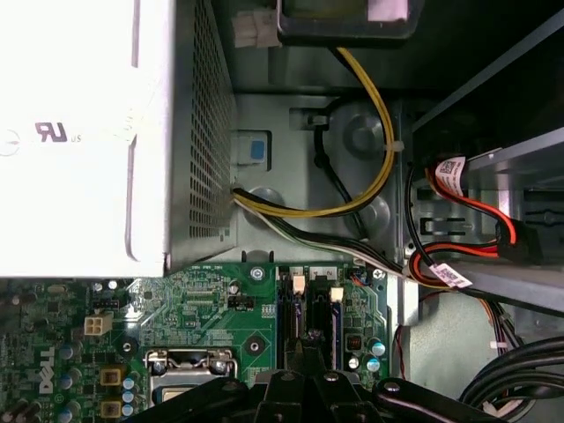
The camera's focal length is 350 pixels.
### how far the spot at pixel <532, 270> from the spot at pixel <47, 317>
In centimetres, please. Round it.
25 cm

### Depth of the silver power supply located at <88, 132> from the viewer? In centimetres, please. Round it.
7 cm

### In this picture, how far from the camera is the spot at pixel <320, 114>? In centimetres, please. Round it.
23 cm

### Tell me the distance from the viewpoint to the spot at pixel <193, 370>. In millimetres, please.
202 mm

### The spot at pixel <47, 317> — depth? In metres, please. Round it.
0.20 m

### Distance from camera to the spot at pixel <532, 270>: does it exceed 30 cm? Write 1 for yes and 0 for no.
0

